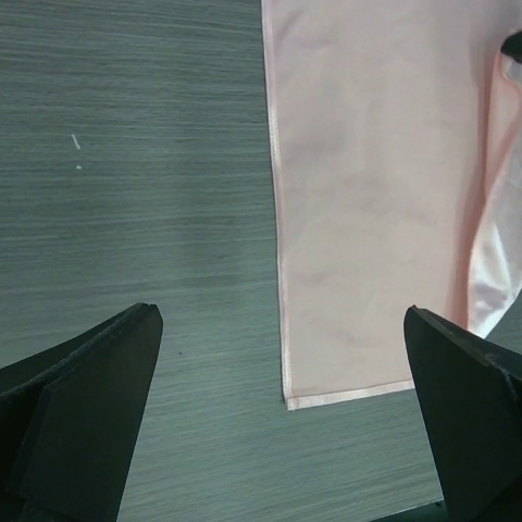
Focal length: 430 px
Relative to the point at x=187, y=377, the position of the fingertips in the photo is higher.
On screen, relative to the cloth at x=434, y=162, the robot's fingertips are lower.
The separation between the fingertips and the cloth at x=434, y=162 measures 11.6 in.
